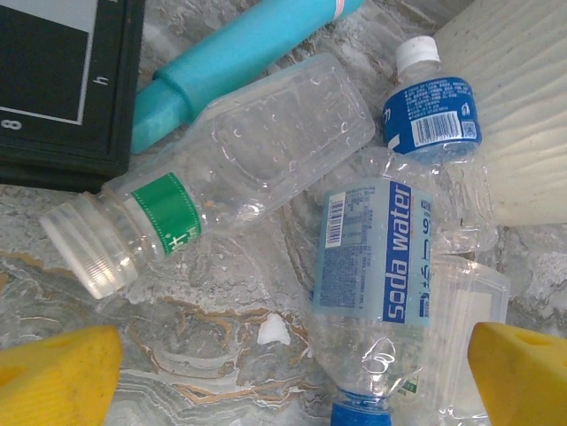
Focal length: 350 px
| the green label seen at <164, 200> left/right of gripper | left |
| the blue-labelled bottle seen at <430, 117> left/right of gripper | right |
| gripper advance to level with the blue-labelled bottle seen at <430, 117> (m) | 0.169 |
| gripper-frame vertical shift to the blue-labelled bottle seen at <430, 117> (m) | 0.030 up |
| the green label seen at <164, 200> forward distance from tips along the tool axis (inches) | 2.2 |
